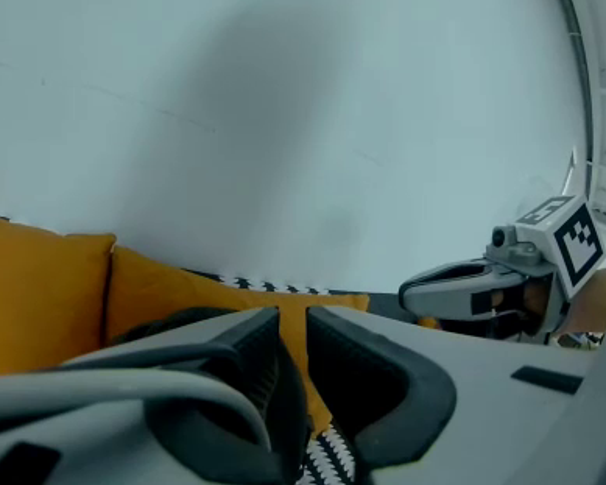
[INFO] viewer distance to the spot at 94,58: 22 centimeters
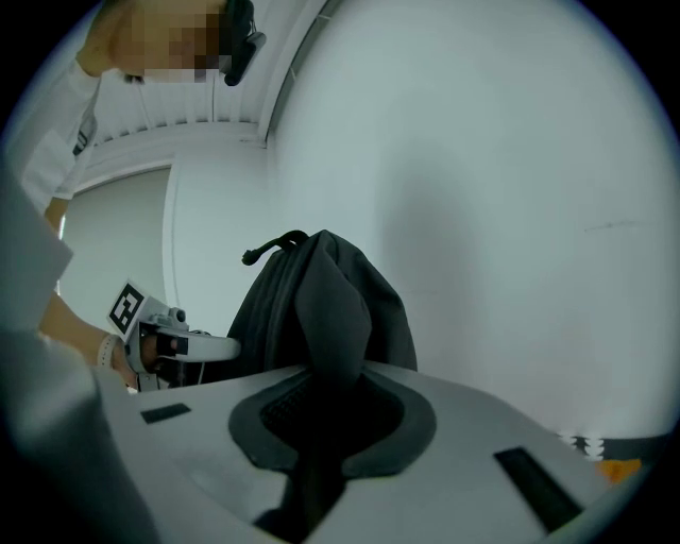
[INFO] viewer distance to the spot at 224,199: 115 centimeters
